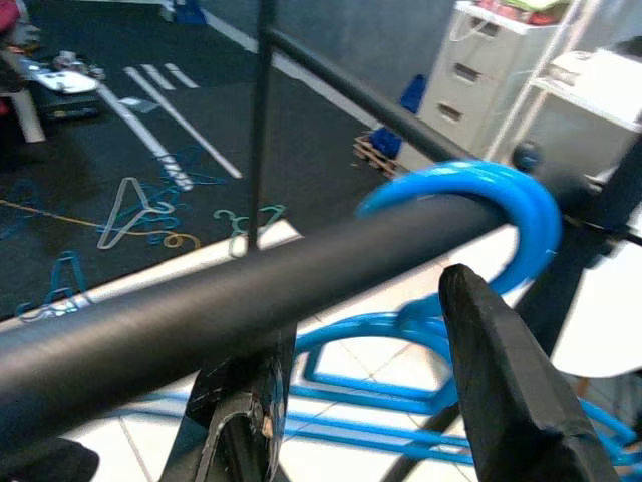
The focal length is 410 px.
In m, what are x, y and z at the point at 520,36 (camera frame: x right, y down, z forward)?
(0.542, -0.554, 1.101)

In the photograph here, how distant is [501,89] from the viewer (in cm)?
118.8

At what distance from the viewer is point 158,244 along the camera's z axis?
3.767ft

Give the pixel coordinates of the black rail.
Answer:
(202, 321)

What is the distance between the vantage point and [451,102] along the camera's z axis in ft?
4.28

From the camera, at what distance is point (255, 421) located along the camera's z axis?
0.06 meters

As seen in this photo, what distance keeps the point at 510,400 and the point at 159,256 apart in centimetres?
116.0

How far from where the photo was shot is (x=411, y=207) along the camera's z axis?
0.322 ft

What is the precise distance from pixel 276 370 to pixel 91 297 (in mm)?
1086

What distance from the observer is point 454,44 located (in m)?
1.24

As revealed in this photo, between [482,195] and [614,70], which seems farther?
[614,70]

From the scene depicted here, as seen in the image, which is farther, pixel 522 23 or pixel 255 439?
pixel 522 23

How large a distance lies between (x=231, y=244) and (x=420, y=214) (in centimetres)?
114.8

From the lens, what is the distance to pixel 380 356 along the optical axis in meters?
1.02

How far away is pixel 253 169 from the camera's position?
50.2cm

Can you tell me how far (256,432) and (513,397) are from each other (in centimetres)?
4.0

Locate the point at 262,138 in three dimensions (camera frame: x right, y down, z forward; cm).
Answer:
(-7.1, -12.0, 48.0)

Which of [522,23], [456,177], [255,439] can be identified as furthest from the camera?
[522,23]
